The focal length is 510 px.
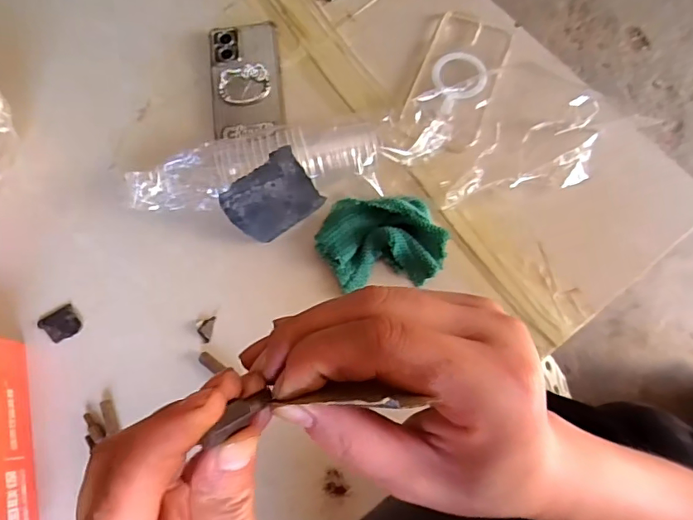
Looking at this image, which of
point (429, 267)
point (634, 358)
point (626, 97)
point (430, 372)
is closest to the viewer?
point (430, 372)

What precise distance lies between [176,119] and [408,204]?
0.27 metres

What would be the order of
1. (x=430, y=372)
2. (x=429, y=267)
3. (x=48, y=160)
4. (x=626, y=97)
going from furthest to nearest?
1. (x=626, y=97)
2. (x=48, y=160)
3. (x=429, y=267)
4. (x=430, y=372)

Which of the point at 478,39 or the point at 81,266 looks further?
the point at 478,39

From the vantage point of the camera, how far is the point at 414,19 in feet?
1.89

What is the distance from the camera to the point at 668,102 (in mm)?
1044

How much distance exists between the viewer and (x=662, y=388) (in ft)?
2.71

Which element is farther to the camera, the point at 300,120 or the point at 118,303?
the point at 300,120

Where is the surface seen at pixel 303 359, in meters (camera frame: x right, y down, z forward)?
(-0.014, 0.032, 0.162)

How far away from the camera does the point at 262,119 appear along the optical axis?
0.53 meters

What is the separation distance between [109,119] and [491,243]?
42.0 centimetres

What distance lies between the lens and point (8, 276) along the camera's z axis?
19.94 inches

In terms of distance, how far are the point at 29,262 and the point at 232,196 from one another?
225mm

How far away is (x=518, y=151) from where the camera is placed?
19.11 inches

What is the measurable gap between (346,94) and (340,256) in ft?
0.62

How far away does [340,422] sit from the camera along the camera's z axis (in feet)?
0.56

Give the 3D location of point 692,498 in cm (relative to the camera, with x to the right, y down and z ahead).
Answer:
(18.3, 12.7, 26.1)

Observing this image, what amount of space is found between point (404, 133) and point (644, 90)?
839mm

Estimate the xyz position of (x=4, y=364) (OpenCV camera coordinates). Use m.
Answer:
(-0.297, 0.091, 0.441)

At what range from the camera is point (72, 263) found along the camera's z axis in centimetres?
50.1

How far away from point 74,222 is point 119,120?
0.12 m

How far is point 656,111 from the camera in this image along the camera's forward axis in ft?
3.43

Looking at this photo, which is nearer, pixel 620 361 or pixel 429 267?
pixel 429 267
